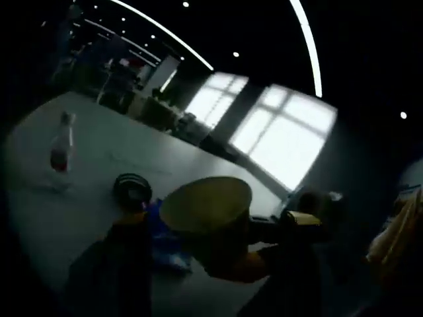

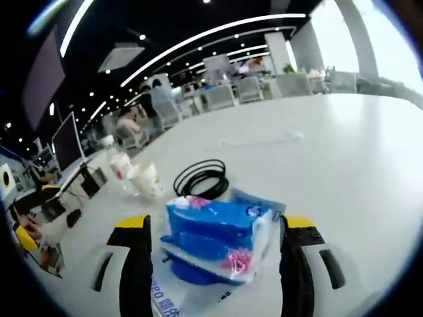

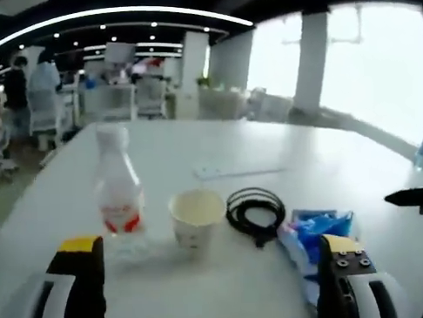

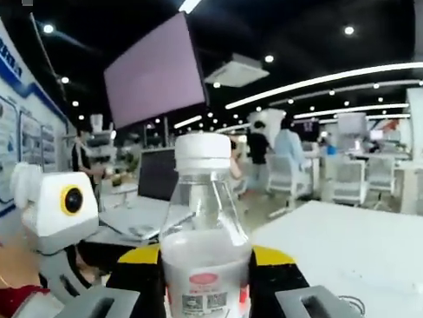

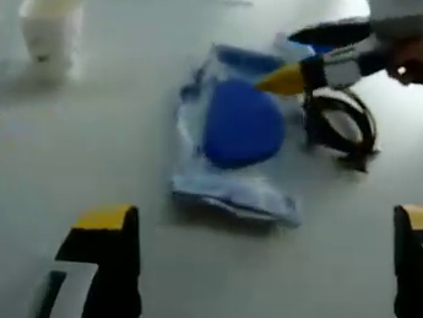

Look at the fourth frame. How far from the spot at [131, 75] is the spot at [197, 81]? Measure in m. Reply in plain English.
Best guess: 0.37 m.
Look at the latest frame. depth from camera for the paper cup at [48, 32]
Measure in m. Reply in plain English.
Maybe 0.18 m.
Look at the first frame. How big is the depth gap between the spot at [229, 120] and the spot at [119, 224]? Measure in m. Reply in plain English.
3.11 m behind.
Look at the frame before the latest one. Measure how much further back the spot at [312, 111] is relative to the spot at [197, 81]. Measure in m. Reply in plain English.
That's about 4.35 m.
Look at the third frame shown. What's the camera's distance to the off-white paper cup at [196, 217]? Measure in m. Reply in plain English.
0.23 m, roughly.
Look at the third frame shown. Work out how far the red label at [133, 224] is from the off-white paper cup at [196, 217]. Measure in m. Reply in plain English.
Looks like 0.09 m.
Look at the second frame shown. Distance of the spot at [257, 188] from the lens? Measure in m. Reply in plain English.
Roughly 0.24 m from the viewpoint.
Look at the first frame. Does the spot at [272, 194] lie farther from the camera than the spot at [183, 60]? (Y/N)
N.
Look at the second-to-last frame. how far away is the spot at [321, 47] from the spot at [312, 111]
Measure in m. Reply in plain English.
2.78 m or so.
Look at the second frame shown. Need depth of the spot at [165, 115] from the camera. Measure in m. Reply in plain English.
Close to 2.39 m.
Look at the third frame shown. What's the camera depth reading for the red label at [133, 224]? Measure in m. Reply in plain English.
Roughly 0.18 m.
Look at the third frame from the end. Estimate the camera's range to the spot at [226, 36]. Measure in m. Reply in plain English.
Somewhere near 4.96 m.
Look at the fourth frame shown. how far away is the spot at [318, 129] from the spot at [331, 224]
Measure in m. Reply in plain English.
I get 2.81 m.
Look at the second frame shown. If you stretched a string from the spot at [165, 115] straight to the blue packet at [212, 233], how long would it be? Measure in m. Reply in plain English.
roughly 2.56 m
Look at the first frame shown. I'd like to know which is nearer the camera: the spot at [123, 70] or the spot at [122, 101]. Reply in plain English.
The spot at [122, 101] is closer.
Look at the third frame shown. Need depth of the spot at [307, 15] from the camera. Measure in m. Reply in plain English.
Maybe 2.15 m.
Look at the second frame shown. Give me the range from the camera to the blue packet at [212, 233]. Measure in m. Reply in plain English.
About 0.14 m from the camera.
